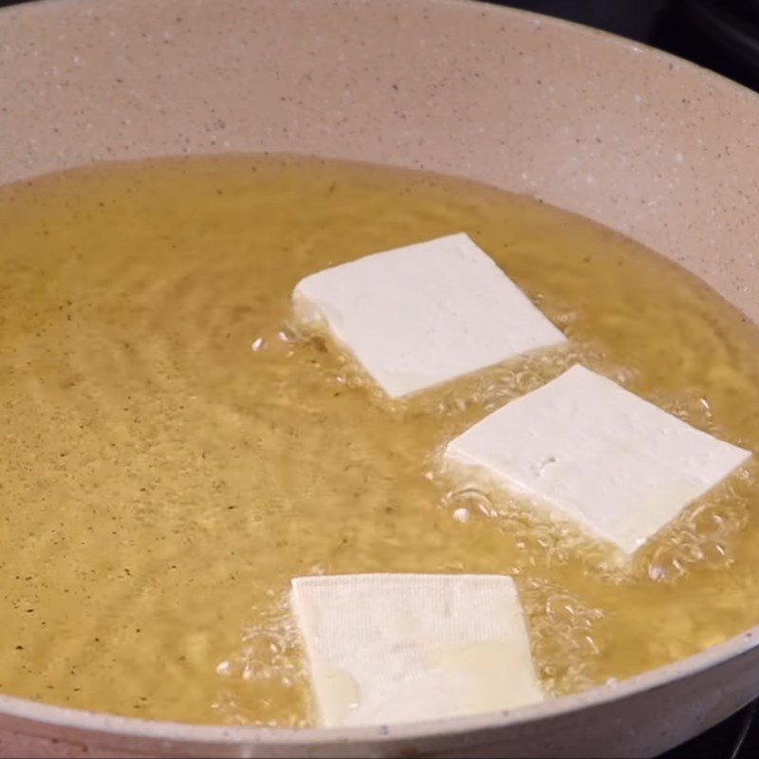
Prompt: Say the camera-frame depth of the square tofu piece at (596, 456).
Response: 48.3 centimeters.

